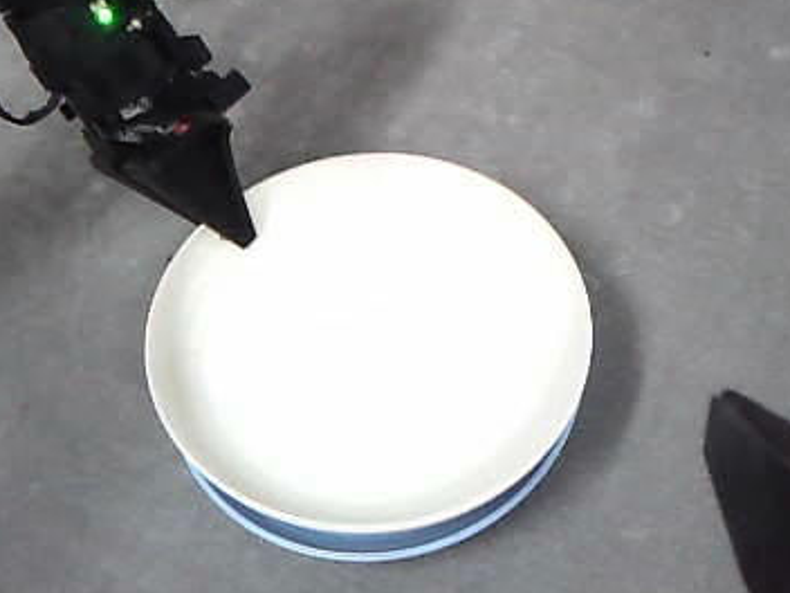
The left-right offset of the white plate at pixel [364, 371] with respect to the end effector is 0.014 meters right.
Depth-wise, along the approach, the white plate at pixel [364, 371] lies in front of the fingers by 0.314 meters.
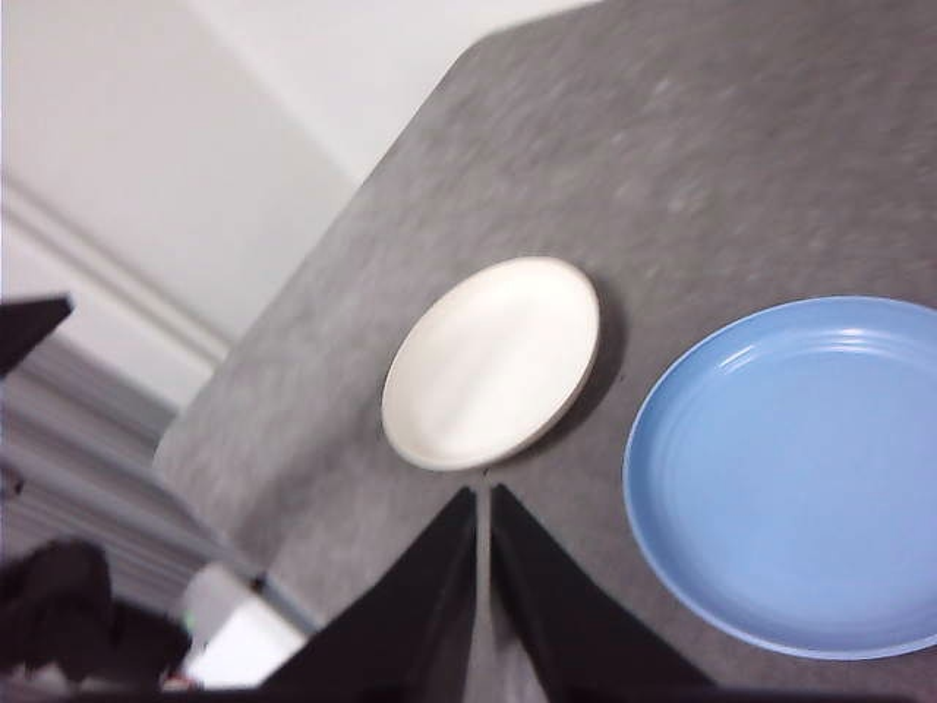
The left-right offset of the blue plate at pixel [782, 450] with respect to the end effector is 0.165 meters right.
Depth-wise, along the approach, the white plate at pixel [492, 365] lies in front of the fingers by 0.395 meters.
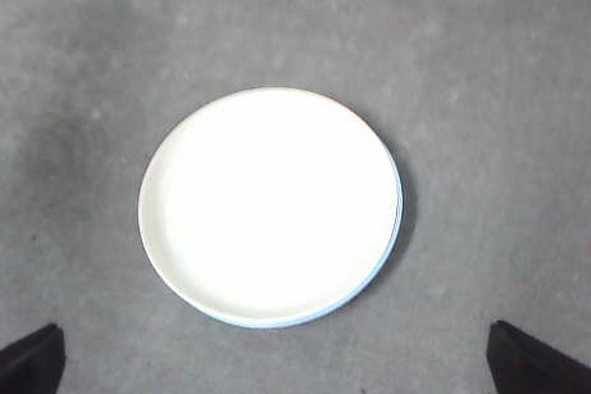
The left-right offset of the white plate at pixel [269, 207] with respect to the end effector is 0.005 meters left.
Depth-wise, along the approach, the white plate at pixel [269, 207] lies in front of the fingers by 0.339 meters.
